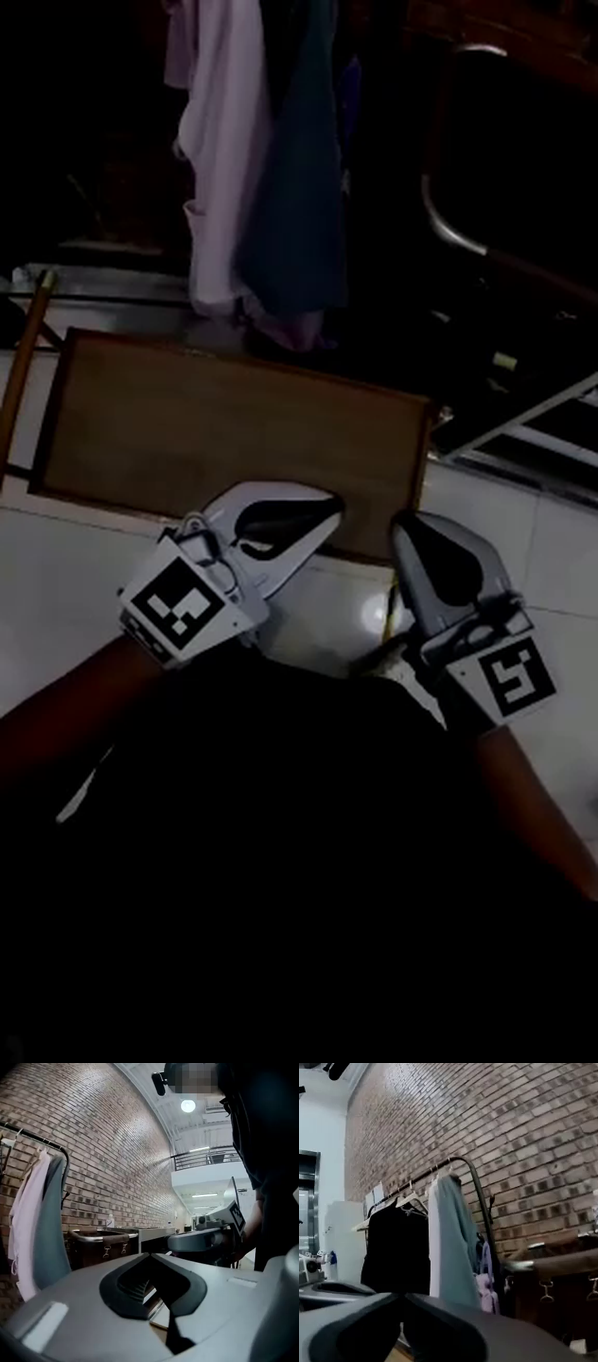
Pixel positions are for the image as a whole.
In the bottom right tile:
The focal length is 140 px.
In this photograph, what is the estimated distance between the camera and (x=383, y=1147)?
1.46 m

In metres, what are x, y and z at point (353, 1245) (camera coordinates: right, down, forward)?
(-1.170, 0.411, 1.480)

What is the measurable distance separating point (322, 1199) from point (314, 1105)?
8.413 feet

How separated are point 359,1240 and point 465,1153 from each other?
1581 millimetres

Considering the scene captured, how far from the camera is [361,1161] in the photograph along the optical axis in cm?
182.4

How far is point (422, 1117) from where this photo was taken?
113.1cm

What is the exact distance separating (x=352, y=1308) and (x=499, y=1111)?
103.6cm

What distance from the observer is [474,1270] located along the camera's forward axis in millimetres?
535

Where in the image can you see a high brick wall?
(542, 1106)

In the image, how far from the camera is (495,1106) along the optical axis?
2.605ft

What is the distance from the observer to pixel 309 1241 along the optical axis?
165.4cm

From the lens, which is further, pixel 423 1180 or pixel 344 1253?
pixel 344 1253

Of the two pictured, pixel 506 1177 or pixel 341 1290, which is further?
pixel 506 1177

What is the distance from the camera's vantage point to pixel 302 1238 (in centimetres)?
156.4

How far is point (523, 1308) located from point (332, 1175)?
10.384 feet

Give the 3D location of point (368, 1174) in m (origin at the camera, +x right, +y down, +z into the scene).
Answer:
(-1.031, -0.539, 1.667)

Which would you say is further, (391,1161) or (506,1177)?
(391,1161)

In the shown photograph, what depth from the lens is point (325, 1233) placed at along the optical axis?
157.7cm
